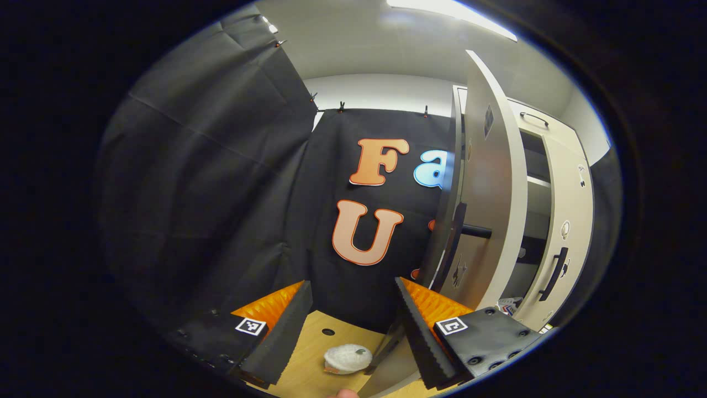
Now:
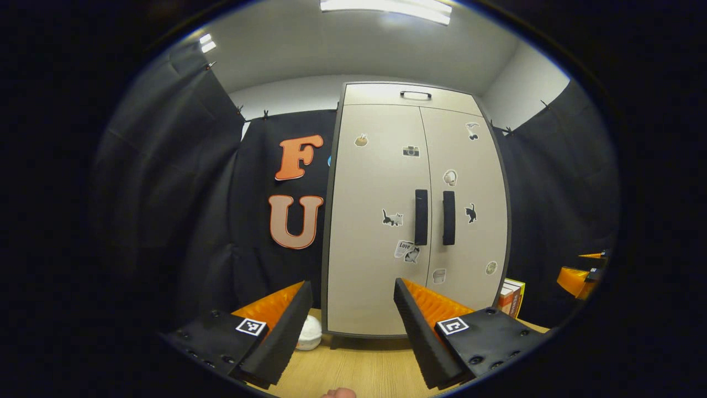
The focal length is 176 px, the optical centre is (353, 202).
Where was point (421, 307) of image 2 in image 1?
on the gripper
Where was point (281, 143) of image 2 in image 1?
[360, 142]
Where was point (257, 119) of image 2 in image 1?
[331, 110]
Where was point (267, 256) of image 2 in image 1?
[320, 264]
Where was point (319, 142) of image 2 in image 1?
[404, 149]
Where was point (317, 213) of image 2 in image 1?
[393, 231]
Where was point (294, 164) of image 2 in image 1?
[373, 168]
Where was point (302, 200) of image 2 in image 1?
[379, 213]
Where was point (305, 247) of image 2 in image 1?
[370, 265]
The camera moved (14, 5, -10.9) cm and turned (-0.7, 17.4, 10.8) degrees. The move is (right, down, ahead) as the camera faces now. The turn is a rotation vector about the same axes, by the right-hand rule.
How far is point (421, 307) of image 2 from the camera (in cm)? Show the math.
In image 1: it moves with the camera, so can't triangulate
Depth ≈ 9.2 cm
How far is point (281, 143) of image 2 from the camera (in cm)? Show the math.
In image 1: (360, 142)
Lens distortion: too large to triangulate
Depth ≈ 95.9 cm
